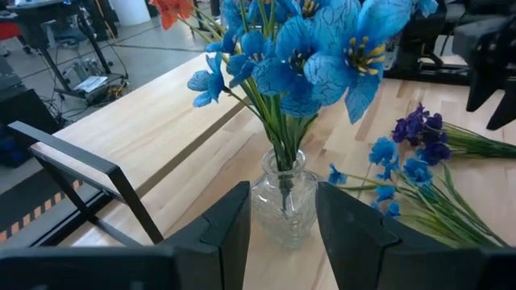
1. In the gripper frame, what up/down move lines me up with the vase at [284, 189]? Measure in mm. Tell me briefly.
Move 73 mm down.
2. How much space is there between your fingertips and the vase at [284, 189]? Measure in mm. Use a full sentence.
The distance separating the vase at [284, 189] from the fingertips is 154 mm.
